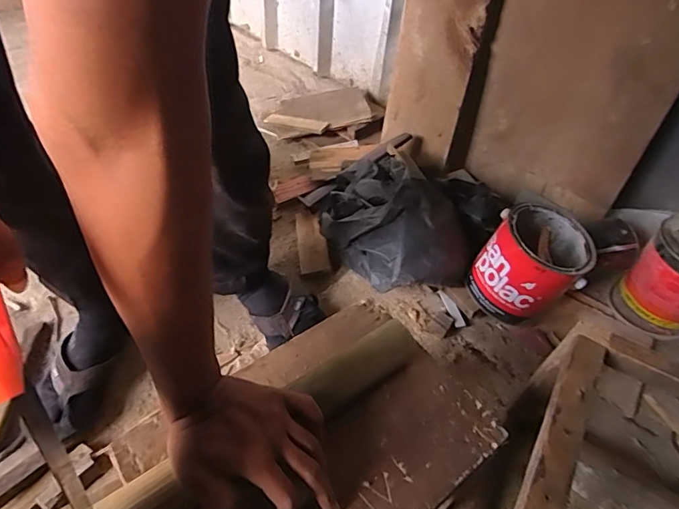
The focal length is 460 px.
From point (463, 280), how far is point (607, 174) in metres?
0.388

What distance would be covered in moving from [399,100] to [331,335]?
71.0 centimetres

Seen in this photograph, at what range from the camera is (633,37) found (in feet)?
2.606

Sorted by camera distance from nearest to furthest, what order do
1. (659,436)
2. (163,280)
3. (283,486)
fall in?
(163,280)
(283,486)
(659,436)

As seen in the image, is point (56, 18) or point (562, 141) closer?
point (56, 18)

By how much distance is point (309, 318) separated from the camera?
2.492 feet

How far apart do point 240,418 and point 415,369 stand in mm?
210

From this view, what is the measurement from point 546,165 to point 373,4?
64.1 centimetres

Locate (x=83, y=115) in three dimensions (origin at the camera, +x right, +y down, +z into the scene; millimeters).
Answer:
(-108, -59, 199)

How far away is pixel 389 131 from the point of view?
43.55 inches

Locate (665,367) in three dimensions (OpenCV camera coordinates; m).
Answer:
(0.342, 0.119, 0.470)

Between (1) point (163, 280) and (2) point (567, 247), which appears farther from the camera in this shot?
(2) point (567, 247)

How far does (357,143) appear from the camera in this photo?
1.186 meters

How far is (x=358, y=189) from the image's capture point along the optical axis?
3.178 ft

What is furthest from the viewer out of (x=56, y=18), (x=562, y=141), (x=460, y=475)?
(x=562, y=141)

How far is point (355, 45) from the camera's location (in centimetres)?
133.6

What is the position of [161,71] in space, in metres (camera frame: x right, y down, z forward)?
(-0.074, -0.076, 0.193)

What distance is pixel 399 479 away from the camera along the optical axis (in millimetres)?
429

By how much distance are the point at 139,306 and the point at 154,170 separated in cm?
10.1

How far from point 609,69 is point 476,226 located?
15.26 inches

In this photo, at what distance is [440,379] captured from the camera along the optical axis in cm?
50.6

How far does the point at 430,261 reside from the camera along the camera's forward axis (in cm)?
76.7

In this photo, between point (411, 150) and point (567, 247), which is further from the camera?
point (411, 150)
